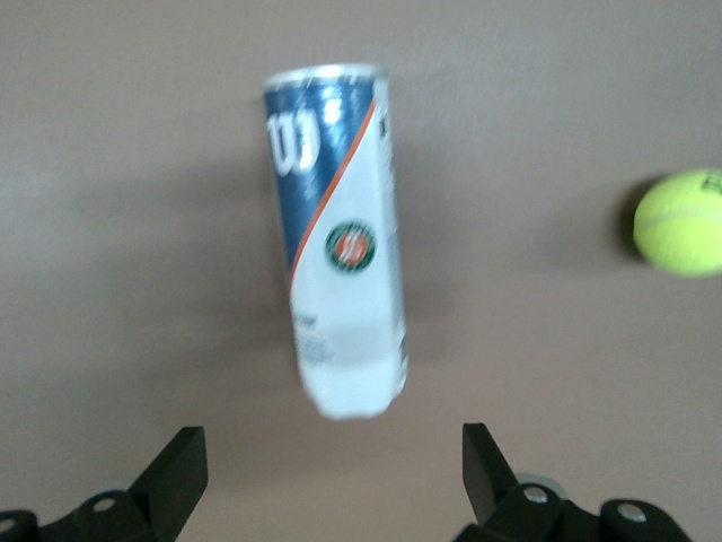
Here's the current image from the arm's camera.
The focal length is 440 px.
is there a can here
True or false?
true
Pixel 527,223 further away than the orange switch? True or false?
I don't see the orange switch anywhere in the frame.
